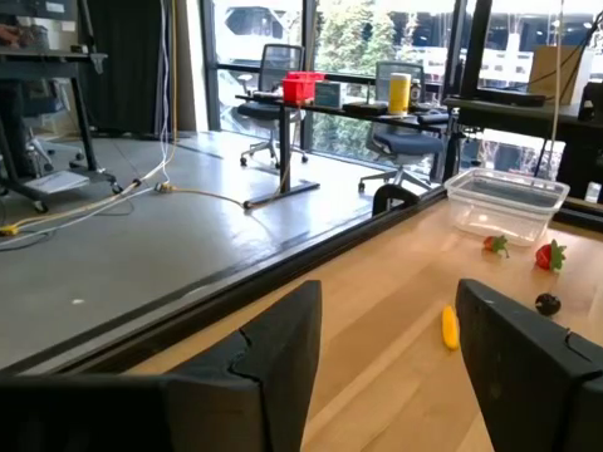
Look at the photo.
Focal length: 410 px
What's the depth of the dark berry near [547, 303] in this frame? No need to be exact.

443 mm

L/R offset to the dark berry near [547, 303] from the tips? No need to be exact.

200 mm to the right

